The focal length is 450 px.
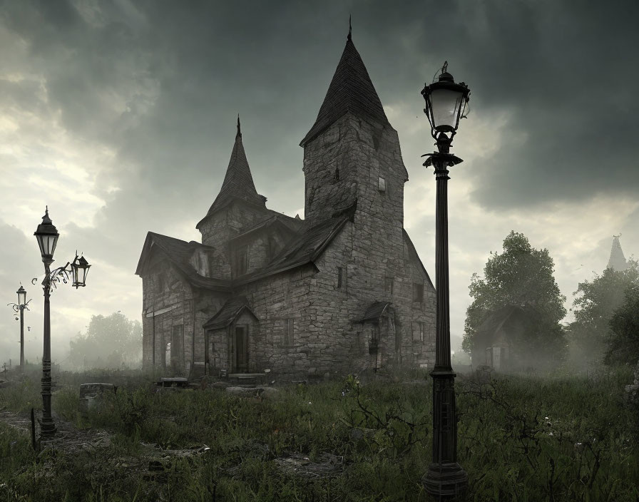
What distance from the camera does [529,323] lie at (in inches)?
1224

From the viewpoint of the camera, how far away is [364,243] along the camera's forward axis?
66.3 feet

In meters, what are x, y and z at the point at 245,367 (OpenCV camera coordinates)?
(-3.45, 5.45, 20.83)

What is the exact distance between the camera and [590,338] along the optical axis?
4194 cm

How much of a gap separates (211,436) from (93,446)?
1988mm

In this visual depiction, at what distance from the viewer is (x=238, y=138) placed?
106 ft

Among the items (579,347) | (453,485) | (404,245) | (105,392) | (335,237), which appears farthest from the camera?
(579,347)

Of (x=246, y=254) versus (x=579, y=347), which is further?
(x=579, y=347)

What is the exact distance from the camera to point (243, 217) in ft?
94.2

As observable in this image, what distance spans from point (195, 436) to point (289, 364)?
416 inches

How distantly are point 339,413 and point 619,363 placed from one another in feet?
57.6

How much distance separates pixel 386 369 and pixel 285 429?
10.2 meters

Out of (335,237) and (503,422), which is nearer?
(503,422)

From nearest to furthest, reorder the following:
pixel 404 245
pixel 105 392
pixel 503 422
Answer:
pixel 503 422 < pixel 105 392 < pixel 404 245

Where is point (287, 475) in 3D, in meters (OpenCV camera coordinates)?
(-0.44, 3.02, 5.99)

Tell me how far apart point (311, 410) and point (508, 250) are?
3579 centimetres

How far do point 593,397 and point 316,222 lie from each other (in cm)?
1459

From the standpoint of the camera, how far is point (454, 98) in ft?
17.3

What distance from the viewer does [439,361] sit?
5188mm

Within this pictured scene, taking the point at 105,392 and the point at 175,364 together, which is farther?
the point at 175,364

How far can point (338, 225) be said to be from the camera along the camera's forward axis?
19.4 m

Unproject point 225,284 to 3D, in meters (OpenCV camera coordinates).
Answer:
(-4.99, 1.76, 23.70)

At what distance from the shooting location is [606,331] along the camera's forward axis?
4038 centimetres
